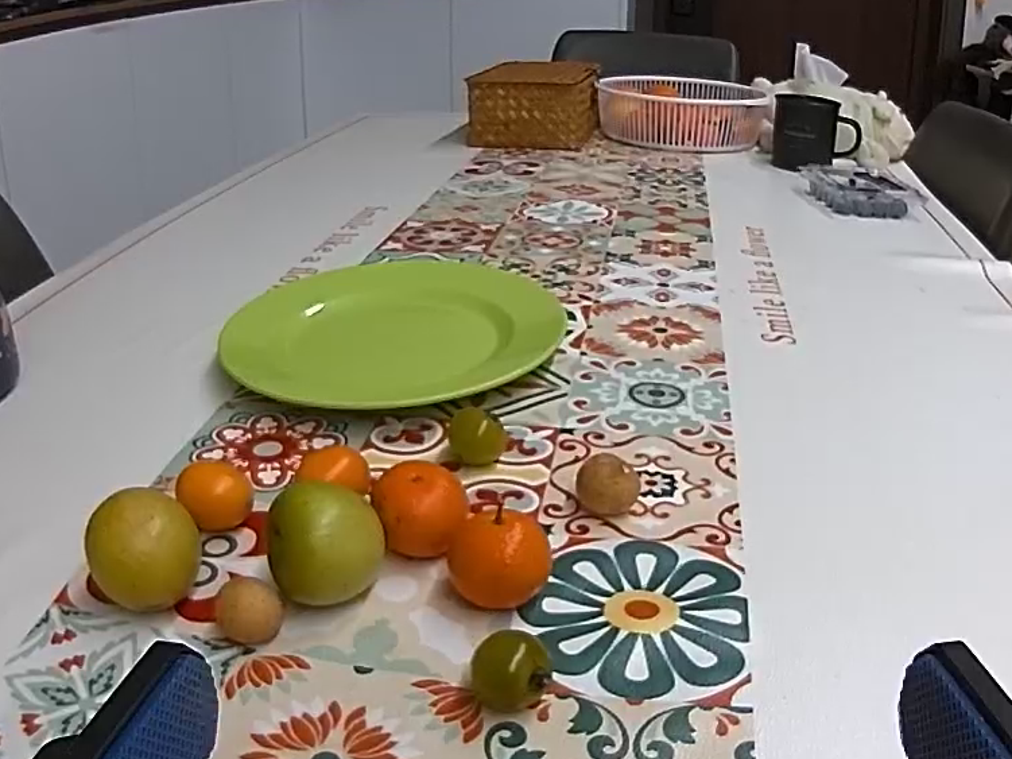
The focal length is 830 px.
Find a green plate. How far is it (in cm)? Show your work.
Pixel: (423, 332)
Opposite edges: (218, 355), (564, 317)
Size in pixels = sqrt((564 - 218)^2 + (355 - 317)^2) = 348 px
Physical size: about 21.7 cm
Depth = focal length * physical size / size in pixels = 830 * 21.7 / 348 = 51.8 cm
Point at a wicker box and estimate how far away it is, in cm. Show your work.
Pixel: (520, 101)
Opposite edges: (469, 105), (596, 105)
Size in pixels = 596 - 469 = 127 px
Physical size: about 17.3 cm
Depth = focal length * physical size / size in pixels = 830 * 17.3 / 127 = 113.1 cm
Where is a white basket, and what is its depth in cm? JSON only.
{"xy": [670, 113], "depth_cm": 108.0}
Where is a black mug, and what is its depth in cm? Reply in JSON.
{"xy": [805, 126], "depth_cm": 100.0}
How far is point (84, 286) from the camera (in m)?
0.644
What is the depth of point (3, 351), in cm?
45.4
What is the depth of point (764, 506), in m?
0.388
